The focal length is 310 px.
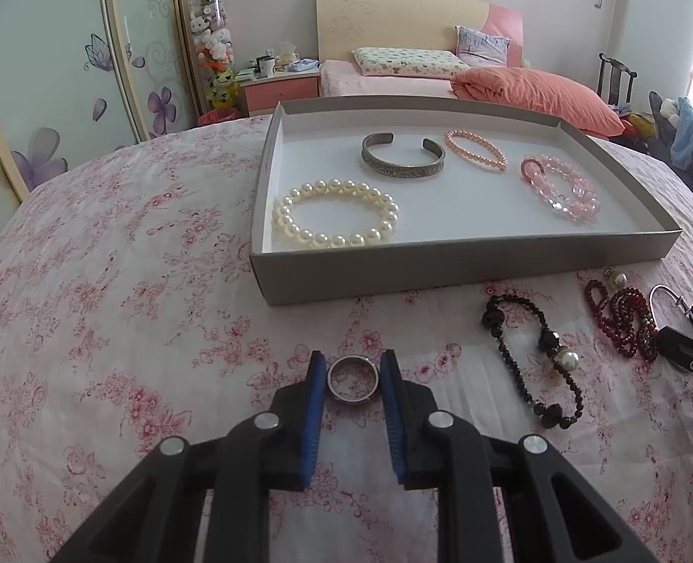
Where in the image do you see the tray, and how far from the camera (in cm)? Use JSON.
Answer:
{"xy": [457, 266], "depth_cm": 13.9}

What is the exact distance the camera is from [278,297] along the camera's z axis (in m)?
0.142

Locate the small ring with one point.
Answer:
[353,378]

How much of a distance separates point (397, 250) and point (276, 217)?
0.084 meters

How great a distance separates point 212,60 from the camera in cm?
144.5

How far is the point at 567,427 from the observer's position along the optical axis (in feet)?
0.319

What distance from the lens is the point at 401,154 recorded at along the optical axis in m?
0.239

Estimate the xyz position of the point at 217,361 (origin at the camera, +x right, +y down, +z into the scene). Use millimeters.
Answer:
(-58, 36, 129)

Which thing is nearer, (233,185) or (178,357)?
(178,357)

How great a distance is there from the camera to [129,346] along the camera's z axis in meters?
0.133

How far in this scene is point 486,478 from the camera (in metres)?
0.053

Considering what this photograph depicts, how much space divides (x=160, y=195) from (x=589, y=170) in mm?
417

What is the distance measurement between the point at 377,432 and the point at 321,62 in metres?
2.133

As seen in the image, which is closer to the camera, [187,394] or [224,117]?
[187,394]

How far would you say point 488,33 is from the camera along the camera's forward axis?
1.487 m

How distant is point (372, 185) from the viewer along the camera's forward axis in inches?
8.27

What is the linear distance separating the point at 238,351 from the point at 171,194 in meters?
0.164

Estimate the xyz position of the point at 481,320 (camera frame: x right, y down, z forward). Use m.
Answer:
(0.065, 0.018, 0.140)
